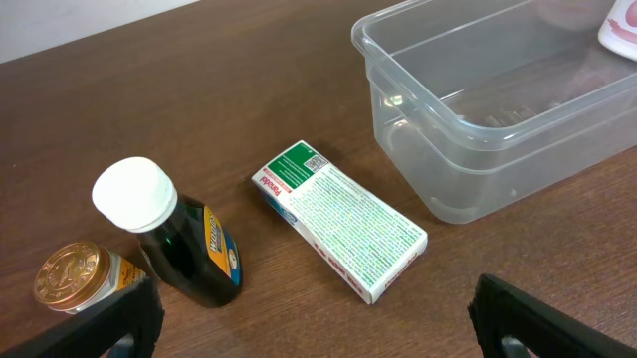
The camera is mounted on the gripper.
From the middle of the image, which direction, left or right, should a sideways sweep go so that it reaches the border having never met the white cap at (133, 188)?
right

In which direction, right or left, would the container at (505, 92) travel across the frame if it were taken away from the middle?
right

